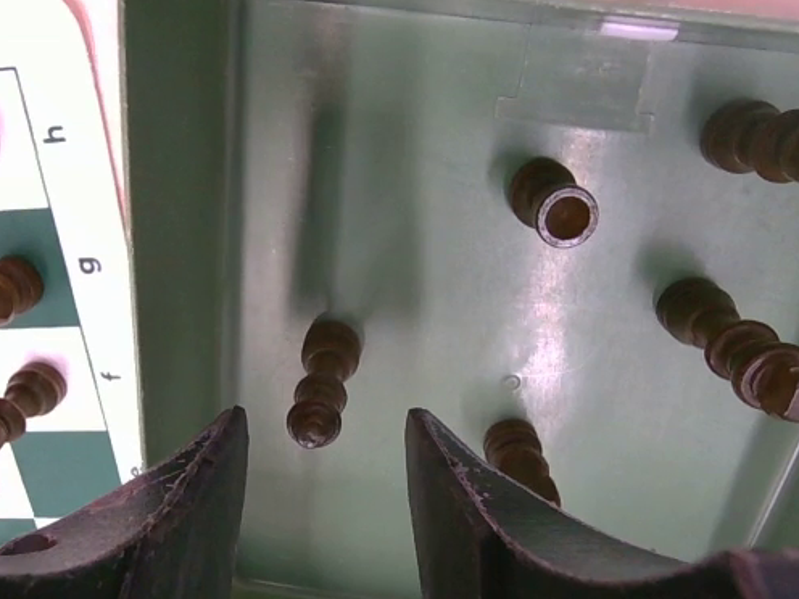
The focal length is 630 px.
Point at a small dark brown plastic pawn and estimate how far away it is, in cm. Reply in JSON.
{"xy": [331, 355], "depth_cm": 17.3}
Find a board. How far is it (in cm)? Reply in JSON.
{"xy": [5, 57], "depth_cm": 16.4}
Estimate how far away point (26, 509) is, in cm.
22.6
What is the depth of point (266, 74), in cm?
16.0
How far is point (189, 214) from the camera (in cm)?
14.9
